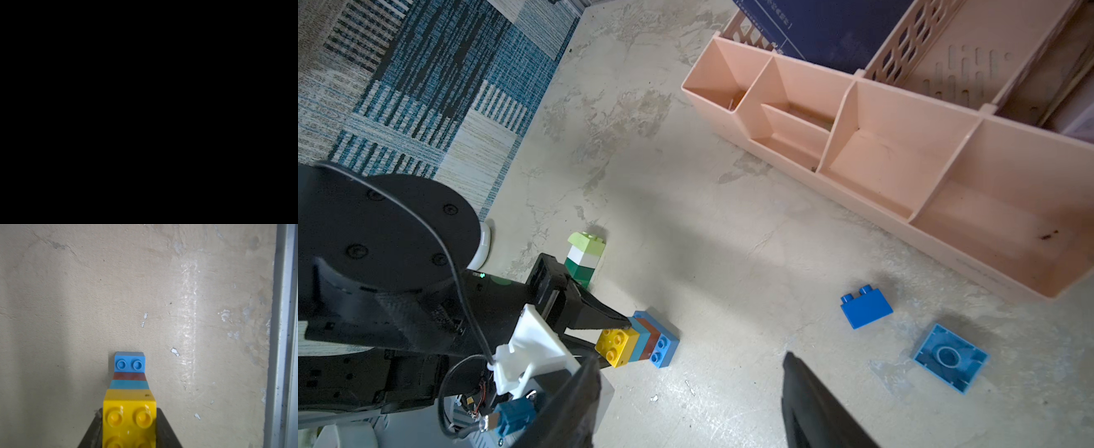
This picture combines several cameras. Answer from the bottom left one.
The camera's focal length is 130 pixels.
range to the yellow brick near (x=129, y=432) from gripper tips	2 centimeters
